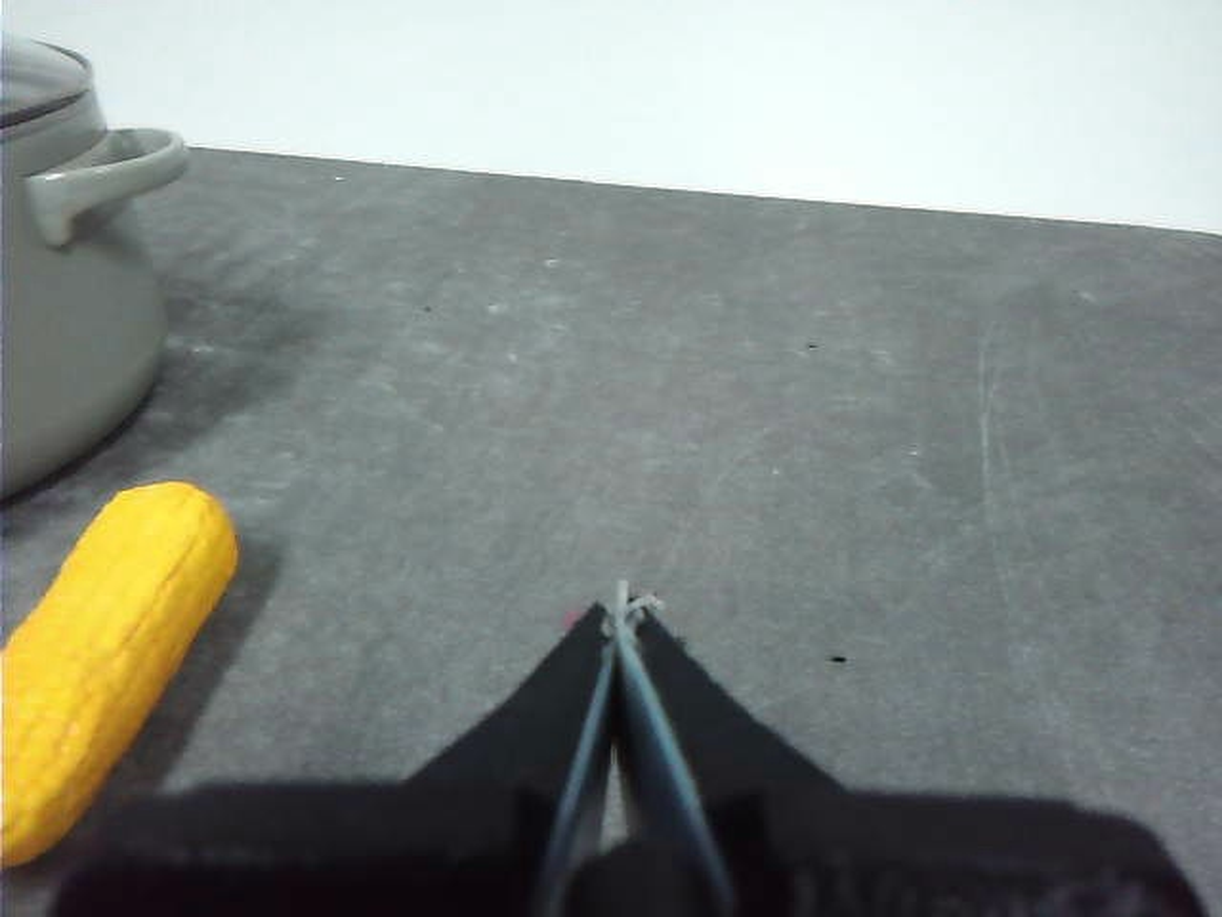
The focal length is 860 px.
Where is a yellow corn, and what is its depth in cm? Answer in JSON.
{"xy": [90, 660], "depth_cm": 23.0}
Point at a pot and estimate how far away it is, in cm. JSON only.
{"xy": [83, 333], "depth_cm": 32.1}
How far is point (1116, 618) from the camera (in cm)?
31.1
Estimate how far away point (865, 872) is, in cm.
5.3
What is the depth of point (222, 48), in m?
0.71
